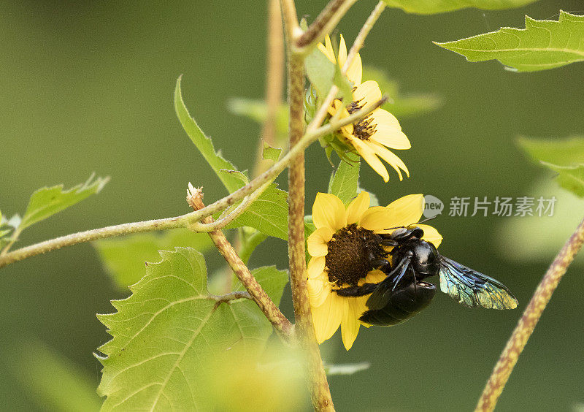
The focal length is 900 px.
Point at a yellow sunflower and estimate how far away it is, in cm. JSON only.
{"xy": [351, 256], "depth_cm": 20.7}
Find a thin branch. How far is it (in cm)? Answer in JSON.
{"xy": [242, 271], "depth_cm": 18.5}
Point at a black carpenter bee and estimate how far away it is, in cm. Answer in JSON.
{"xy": [412, 285], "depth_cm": 21.4}
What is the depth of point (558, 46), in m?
0.214
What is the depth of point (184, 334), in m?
0.198
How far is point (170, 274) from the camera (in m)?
0.199
